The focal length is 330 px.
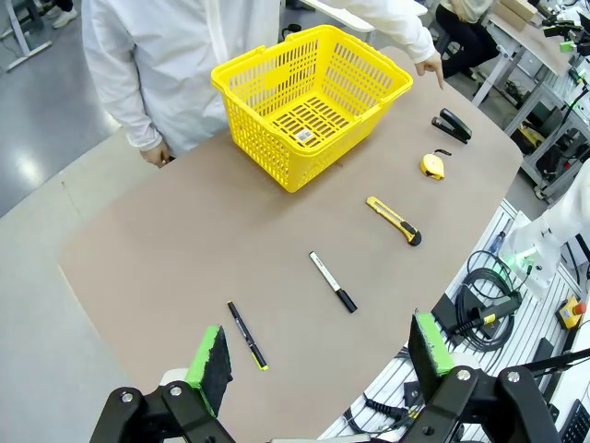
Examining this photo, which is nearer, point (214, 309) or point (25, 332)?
point (214, 309)

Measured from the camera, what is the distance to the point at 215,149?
70.0 cm

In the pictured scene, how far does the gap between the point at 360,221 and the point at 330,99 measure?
352 mm

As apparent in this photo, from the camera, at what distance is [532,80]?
246.7 centimetres

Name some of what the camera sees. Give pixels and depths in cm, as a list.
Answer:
- yellow-and-black utility knife (395, 219): 69.5 cm
- yellow tape measure (433, 165): 76.5 cm
- yellow lattice basket (318, 152): 53.0 cm
- black-and-white marker (333, 282): 61.5 cm

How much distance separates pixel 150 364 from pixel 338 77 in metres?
0.756

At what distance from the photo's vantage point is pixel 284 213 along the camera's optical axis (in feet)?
2.184

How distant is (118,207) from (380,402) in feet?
2.313

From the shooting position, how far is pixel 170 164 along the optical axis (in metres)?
0.667

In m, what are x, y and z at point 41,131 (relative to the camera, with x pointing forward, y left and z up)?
(1.688, 1.770, 0.725)

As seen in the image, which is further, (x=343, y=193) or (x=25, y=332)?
(x=25, y=332)

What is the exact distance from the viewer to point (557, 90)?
1.575 m

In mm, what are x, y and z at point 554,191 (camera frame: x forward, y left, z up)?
(2046, -1962, 363)

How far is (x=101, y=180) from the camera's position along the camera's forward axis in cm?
161.9

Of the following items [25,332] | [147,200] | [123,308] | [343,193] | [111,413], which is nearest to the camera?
[111,413]

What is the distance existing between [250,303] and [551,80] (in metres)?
2.390

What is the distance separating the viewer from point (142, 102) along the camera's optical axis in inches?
26.08

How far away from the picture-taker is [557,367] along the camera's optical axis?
0.540m
